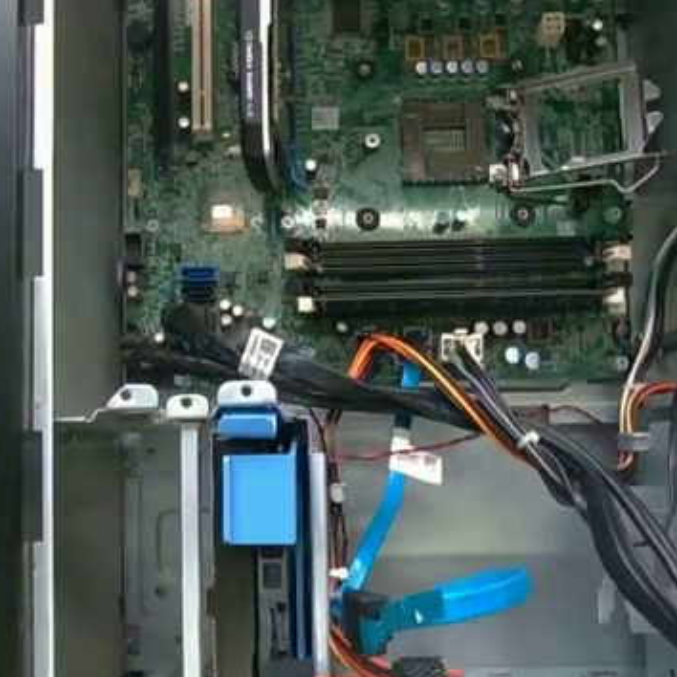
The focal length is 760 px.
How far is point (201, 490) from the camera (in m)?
0.230
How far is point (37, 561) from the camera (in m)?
0.216
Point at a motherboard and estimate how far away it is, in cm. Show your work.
Position in the image: (381, 121)
Edges: (129, 151), (630, 161)
Size in the image = √((630 - 129)² + (161 - 151)²) = 501 px
True size ≈ 23.7 cm
Distance = focal length · true size / size in the image = 760 · 23.7 / 501 = 36.0 cm
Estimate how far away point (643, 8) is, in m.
0.355
